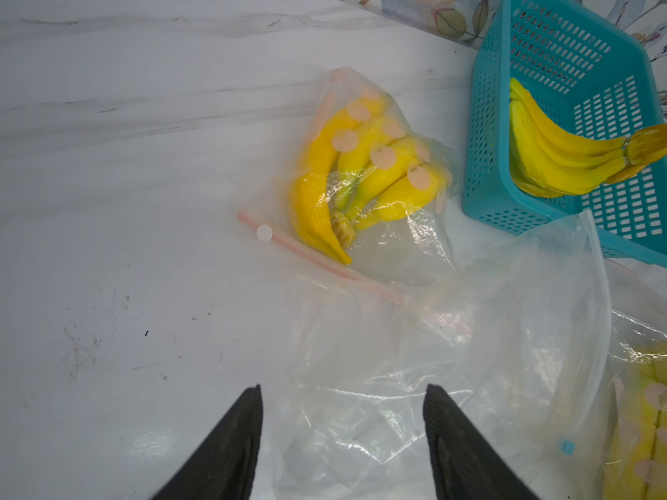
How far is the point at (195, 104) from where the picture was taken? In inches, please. About 12.4 inches.
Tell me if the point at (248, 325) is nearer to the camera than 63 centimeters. Yep
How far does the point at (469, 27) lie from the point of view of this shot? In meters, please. The camera is 0.466 meters from the point at (469, 27).
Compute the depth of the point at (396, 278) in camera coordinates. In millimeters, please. Roughly 320 millimeters from the viewpoint.
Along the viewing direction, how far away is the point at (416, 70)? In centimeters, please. The point at (416, 70) sits about 41.4 centimeters away.
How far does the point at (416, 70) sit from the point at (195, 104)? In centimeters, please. roughly 30.9 centimeters
